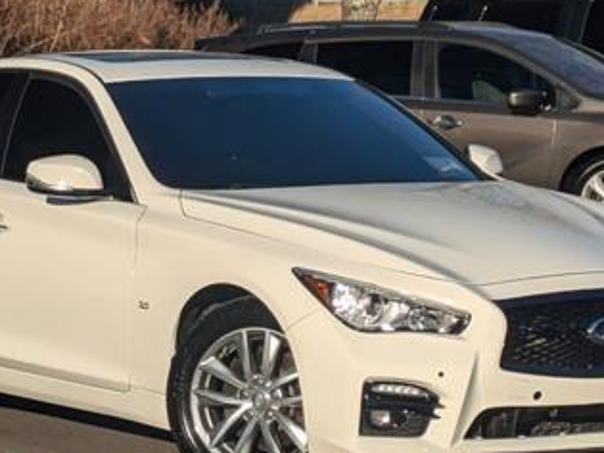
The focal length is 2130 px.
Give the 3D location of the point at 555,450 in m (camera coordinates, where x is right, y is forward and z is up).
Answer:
(0.83, 7.01, -0.73)

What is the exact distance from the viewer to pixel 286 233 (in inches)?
289

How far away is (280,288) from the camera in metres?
7.17

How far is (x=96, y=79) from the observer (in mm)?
8573

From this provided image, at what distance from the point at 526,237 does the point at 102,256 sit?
1.60 m

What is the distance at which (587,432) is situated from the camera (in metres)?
7.12

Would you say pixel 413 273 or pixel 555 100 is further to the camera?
pixel 555 100

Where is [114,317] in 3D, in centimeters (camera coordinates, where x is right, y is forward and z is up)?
(-69, 783, -33)

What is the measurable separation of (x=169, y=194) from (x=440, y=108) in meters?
8.79

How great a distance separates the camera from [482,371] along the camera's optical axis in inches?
272

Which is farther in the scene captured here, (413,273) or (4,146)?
(4,146)

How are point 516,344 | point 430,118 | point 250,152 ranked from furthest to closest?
point 430,118, point 250,152, point 516,344

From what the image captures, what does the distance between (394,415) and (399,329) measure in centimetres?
28

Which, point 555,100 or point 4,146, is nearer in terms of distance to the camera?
point 4,146

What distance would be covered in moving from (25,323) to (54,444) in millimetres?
543

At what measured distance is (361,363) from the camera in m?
6.96

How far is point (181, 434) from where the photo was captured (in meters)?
7.51

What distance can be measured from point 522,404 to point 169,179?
177 cm

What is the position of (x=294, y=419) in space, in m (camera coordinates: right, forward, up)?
(-0.03, 7.21, -0.65)

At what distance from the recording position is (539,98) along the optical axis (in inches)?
623

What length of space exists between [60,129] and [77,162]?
24.5 inches

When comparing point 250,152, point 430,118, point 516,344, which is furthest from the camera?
point 430,118

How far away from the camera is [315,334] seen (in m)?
7.06
